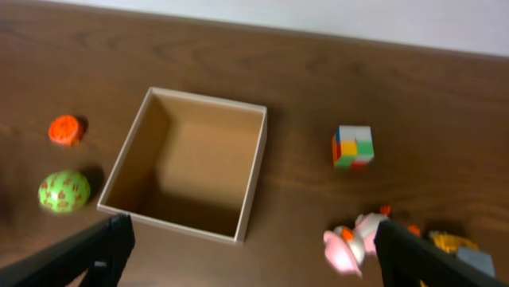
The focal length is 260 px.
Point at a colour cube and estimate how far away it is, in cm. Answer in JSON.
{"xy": [352, 139], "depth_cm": 40.0}
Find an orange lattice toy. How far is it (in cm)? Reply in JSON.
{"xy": [66, 128], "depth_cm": 46.1}
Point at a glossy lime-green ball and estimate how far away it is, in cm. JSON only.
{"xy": [64, 188], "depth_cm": 37.8}
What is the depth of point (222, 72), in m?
0.52
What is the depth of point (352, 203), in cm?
40.8
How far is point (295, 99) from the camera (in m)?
0.49
